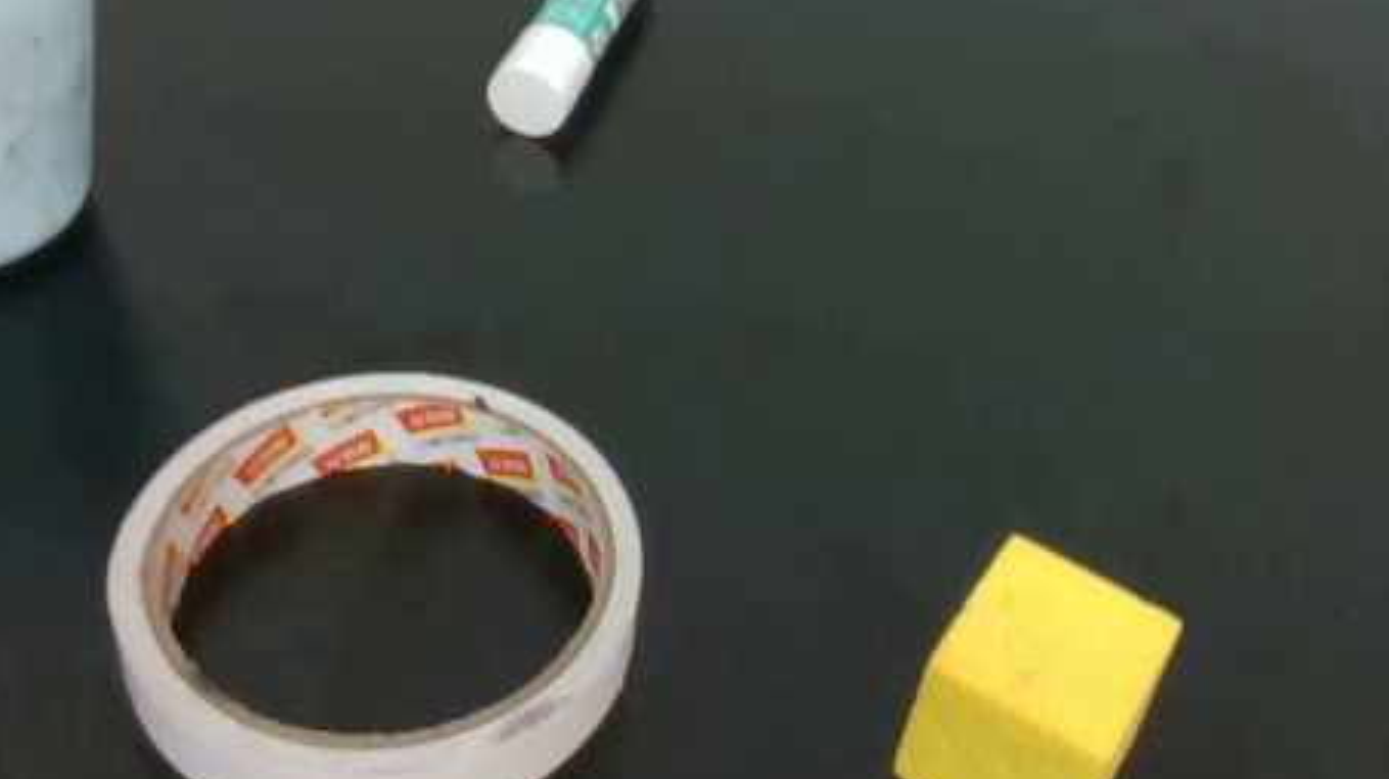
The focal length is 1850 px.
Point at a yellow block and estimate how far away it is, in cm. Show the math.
Position in the image: (1047, 663)
Endpoints: (936, 649), (1126, 749)
Span in pixels = √((1126 − 936)² + (749 − 649)²) = 215 px
True span ≈ 3.5 cm
Depth = focal length × true span / span in pixels = 1850 × 3.5 / 215 = 30.1 cm
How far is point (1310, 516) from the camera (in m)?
0.396
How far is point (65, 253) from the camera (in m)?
0.396
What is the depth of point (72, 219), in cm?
40.4
